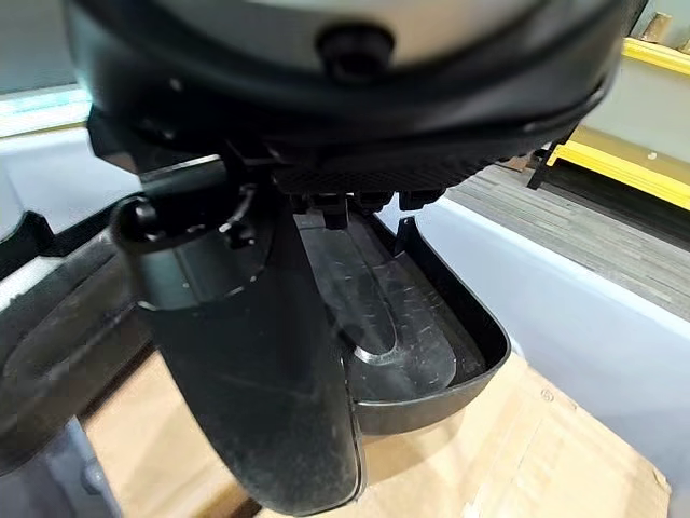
From where the picture was taken, the point at x=399, y=319 is about 228mm away.
From the lens, the point at x=285, y=366 is about 68mm away.
Along the camera's viewing axis, the point at x=372, y=174 is 64mm out.
Comparing the point at x=381, y=245 with the point at x=116, y=485, the nearer to the camera is the point at x=116, y=485.
The point at x=653, y=492 sits 206mm from the camera.
